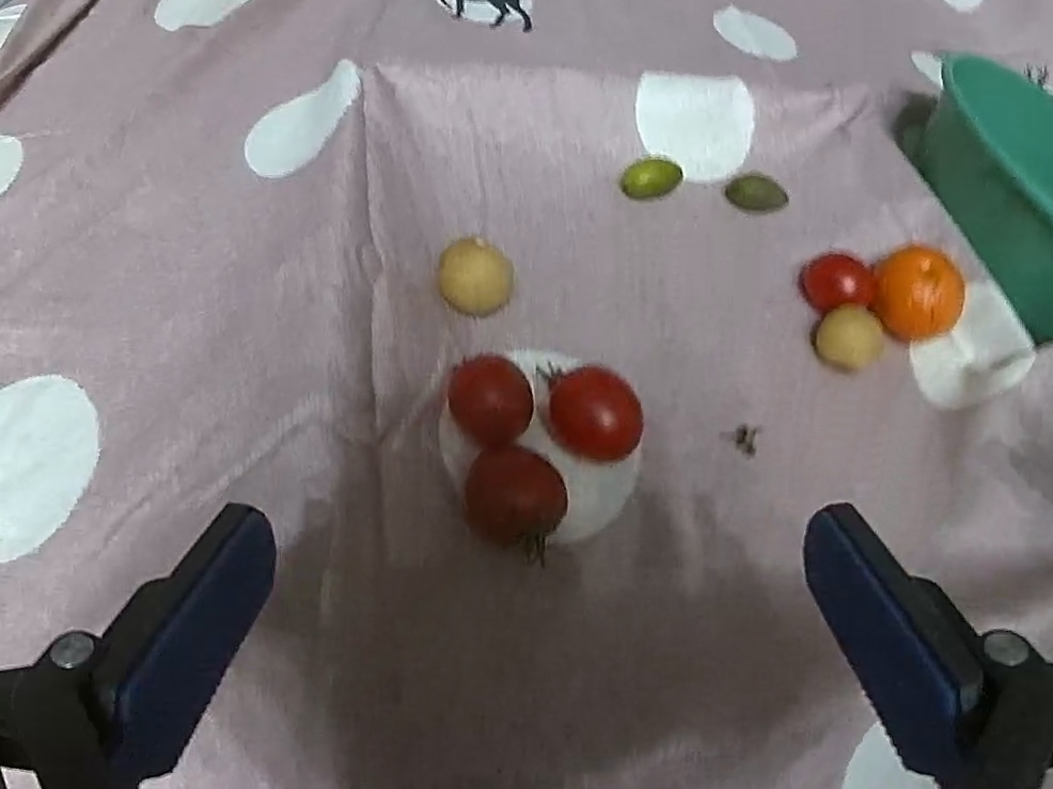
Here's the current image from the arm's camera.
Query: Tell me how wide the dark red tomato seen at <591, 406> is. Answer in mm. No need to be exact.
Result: 29 mm
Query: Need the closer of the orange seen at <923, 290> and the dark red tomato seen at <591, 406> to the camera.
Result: The dark red tomato
